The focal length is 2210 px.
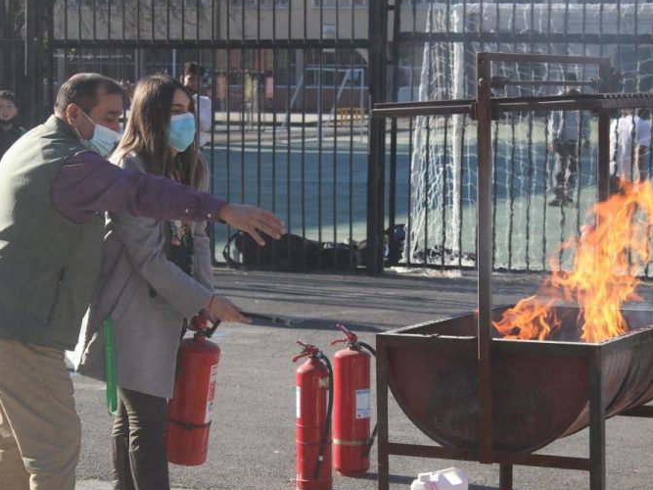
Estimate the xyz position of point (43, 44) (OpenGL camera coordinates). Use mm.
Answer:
(-2973, 2104, -23238)

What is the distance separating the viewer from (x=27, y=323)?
787cm

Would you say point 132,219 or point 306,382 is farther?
point 306,382

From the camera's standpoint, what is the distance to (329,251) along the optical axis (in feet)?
74.4

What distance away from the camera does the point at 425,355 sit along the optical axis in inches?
311

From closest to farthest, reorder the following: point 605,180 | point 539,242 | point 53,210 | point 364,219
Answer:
point 53,210 → point 605,180 → point 539,242 → point 364,219

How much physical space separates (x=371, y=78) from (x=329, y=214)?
12756mm

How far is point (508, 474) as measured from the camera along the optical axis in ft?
31.2

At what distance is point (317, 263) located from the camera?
22736 millimetres

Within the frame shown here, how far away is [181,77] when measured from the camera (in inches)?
960

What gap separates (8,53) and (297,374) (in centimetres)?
1509

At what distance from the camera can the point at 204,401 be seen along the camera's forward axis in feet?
29.8

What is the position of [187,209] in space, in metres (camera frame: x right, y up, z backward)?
(-0.47, 0.12, -7.47)

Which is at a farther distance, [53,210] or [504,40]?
[504,40]

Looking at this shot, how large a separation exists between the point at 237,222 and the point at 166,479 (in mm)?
1950

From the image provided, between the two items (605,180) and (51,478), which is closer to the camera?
(51,478)

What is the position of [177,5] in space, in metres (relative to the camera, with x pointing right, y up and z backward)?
(-4.11, 6.61, -61.01)

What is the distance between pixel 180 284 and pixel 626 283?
1936 millimetres

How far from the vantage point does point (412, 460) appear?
1191 cm

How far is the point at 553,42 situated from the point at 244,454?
30.2 ft

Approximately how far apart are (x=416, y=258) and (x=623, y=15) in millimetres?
8484

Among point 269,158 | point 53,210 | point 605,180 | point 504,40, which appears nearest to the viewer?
point 53,210

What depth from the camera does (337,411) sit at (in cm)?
1095
